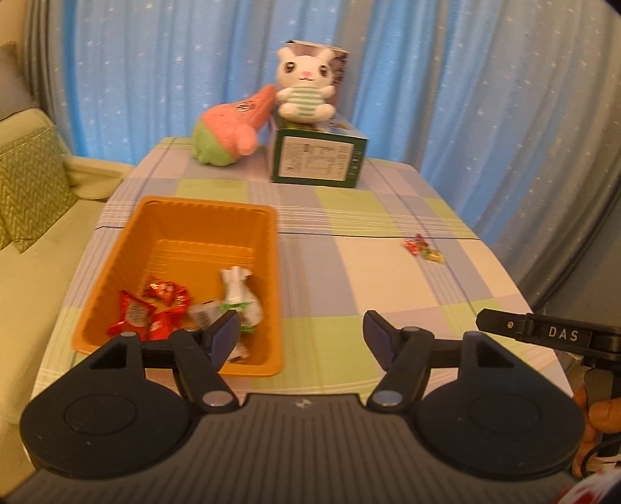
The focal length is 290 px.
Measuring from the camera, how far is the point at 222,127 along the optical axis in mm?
593

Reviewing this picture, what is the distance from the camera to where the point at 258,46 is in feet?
2.516

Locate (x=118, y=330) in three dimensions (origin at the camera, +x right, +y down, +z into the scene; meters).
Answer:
(-0.202, 0.094, 0.261)

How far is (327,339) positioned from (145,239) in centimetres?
29.6

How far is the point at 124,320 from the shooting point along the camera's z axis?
10.72 inches

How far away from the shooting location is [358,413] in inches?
2.16

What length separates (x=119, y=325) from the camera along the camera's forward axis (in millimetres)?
262

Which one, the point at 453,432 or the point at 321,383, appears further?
the point at 321,383

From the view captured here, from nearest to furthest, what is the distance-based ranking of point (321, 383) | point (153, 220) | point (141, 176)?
point (321, 383) → point (153, 220) → point (141, 176)

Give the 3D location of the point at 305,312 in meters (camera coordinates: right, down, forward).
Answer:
(0.003, 0.091, 0.382)

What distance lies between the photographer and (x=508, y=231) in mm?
1062

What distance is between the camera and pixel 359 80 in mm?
743

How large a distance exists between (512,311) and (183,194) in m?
0.689

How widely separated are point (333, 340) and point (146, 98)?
1.088 m

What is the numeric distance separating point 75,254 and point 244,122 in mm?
736

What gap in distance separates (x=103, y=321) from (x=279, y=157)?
0.465 metres

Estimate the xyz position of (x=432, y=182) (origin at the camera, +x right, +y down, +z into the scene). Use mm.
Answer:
(503, -243, 1028)

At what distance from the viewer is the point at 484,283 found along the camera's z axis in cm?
49.2

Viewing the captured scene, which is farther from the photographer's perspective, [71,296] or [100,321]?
[71,296]

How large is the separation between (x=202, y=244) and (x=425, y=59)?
0.820 meters

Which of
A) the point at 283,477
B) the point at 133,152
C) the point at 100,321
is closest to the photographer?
the point at 283,477

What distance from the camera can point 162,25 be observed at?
0.705m

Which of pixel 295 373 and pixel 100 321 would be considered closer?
pixel 100 321
